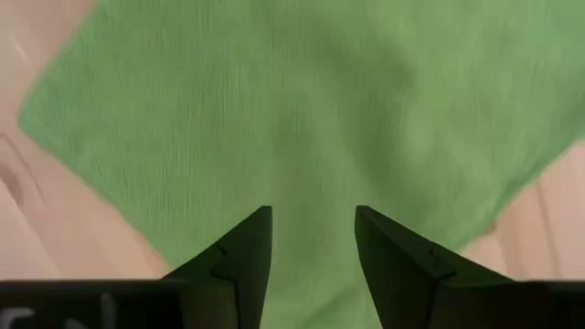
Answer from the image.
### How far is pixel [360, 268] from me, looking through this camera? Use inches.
Approx. 5.9 in.

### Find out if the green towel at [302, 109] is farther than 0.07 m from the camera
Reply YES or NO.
YES.

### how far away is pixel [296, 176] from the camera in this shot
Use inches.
Approx. 5.7 in.

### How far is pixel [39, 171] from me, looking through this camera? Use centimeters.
Approx. 14.9 cm.

